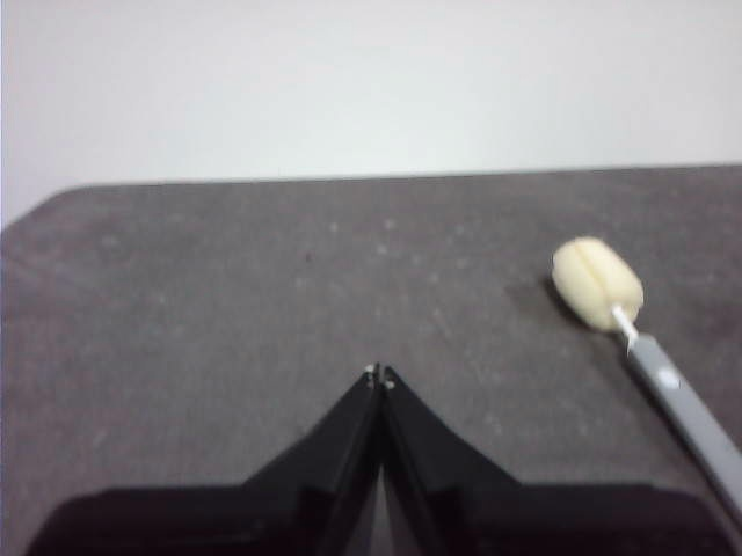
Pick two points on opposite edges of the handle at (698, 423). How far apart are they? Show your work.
True size ≈ 1.9 cm
Edge pixels: (682, 434), (711, 415)
Size in the image = √((711 - 682)² + (434 - 415)²) = 35 px
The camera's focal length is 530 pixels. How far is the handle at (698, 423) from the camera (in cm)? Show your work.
Distance = focal length · true size / size in the image = 530 · 1.9 / 35 = 28.8 cm
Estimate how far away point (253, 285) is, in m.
0.468
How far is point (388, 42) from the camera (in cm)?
68.7
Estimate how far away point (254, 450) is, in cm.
29.6
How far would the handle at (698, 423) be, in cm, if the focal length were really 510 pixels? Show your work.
Distance = focal length · true size / size in the image = 510 · 1.9 / 35 = 27.7 cm
